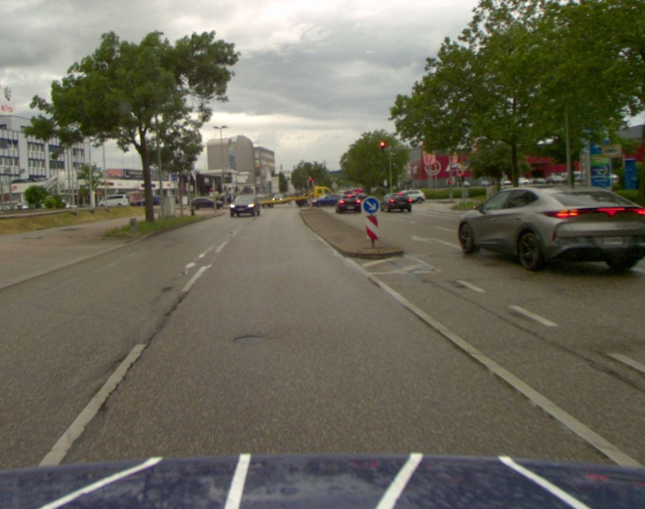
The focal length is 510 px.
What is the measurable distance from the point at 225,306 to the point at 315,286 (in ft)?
6.92

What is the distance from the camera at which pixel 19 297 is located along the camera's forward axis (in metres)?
8.10

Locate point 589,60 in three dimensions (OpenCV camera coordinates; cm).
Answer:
(1092, -823, 2256)

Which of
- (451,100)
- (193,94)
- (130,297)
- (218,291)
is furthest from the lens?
(451,100)

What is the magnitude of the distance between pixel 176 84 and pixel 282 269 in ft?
45.3

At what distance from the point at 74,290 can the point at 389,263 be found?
692 centimetres

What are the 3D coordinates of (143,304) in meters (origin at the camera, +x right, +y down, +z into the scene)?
(-2.91, 0.80, 7.85)

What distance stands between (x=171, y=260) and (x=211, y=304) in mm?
5646

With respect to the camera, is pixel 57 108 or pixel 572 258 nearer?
pixel 572 258

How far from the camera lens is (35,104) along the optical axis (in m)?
18.7

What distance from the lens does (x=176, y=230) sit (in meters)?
23.0

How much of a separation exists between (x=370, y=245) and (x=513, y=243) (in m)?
5.21

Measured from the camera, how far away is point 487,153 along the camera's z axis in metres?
69.2

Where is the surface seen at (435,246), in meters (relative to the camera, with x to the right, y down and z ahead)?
(3.11, -0.29, 15.58)

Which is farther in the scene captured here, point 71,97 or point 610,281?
point 71,97

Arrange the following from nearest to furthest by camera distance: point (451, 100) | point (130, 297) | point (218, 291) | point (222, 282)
point (130, 297)
point (218, 291)
point (222, 282)
point (451, 100)

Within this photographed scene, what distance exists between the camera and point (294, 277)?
33.8 ft

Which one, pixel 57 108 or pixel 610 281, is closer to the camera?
pixel 610 281

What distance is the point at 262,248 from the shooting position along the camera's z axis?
15.5 metres

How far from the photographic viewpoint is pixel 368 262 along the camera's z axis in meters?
12.9

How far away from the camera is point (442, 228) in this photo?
23.2 meters

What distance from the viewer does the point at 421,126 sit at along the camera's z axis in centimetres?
3430

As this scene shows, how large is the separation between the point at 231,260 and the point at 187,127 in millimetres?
19532
